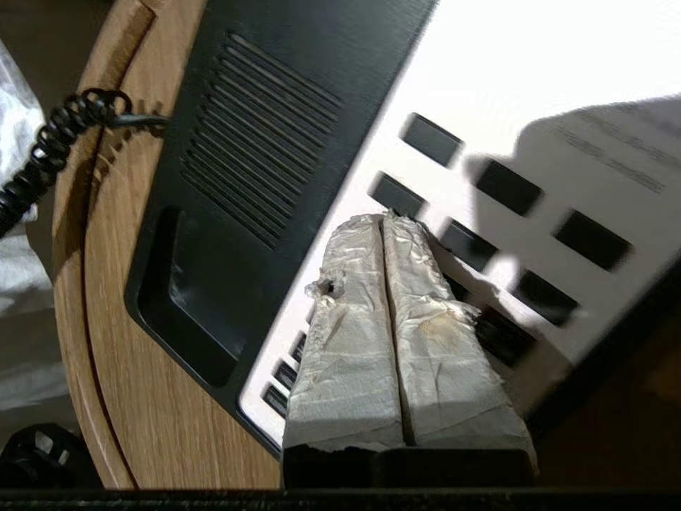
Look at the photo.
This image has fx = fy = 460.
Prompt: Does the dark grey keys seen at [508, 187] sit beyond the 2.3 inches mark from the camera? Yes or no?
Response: Yes

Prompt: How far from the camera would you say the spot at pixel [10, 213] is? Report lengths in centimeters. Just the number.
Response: 20.5

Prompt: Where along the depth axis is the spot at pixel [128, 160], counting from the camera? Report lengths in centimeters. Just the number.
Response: 23.2

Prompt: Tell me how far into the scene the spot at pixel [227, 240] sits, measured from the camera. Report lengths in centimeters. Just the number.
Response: 15.5

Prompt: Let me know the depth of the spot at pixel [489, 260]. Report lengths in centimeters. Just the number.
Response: 11.3

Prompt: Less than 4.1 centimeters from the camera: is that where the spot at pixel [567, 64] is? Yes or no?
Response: No

